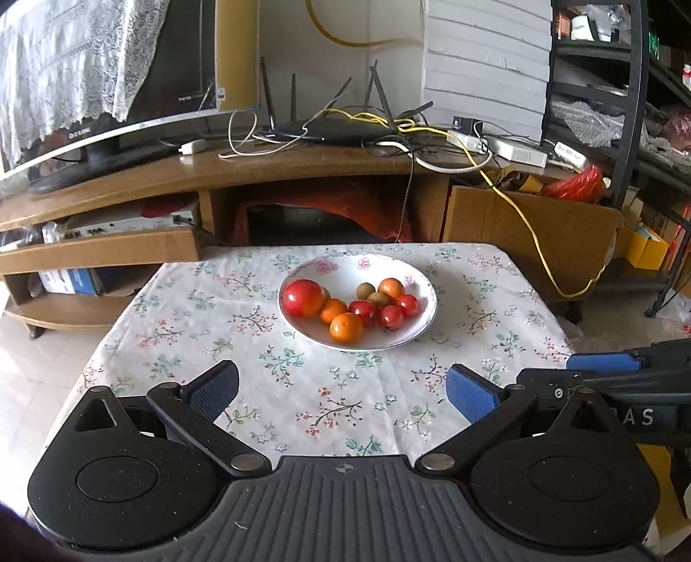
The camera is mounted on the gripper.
Check whether the width of the large red apple is under 30 mm.
[A] Yes
[B] No

[B]

Can you tell how far the square table is from the camera?
[A] 762 mm
[B] 352 mm

[B]

Please tell me the depth of the large red apple as seen from the camera.
[A] 545 mm
[B] 207 mm
[C] 336 mm

[C]

